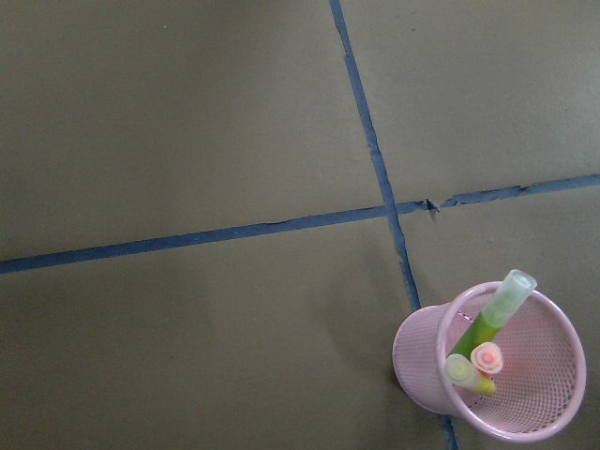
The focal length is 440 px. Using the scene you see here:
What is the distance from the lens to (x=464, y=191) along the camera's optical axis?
392mm

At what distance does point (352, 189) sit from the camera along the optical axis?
1.255 feet

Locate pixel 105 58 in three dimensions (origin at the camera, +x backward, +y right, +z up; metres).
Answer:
(-0.398, -0.179, 0.155)

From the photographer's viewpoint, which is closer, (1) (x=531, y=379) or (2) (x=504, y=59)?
(1) (x=531, y=379)

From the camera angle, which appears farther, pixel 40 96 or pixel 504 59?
pixel 504 59

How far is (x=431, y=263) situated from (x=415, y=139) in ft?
0.39

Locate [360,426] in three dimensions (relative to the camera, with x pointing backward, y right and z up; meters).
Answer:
(-0.327, 0.045, -0.149)

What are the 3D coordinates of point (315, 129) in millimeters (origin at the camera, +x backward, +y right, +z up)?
(-396, 14, 89)

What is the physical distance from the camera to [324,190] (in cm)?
38.0

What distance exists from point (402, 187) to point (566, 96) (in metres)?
0.20

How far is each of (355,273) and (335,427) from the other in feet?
0.39

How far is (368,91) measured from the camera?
41.4 centimetres

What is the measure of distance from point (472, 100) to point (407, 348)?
0.25 metres

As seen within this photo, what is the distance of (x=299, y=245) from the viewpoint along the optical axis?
363 mm

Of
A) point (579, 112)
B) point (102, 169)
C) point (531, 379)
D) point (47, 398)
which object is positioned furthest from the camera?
point (579, 112)

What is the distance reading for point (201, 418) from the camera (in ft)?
1.04

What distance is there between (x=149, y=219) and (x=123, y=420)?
152mm

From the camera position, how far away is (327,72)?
41.6 centimetres

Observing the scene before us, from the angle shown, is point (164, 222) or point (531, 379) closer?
point (531, 379)

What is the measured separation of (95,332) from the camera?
32.9 centimetres

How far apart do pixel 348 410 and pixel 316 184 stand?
18.5 cm

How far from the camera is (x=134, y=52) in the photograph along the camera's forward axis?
40.3 centimetres

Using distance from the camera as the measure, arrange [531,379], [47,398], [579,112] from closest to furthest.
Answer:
[531,379]
[47,398]
[579,112]
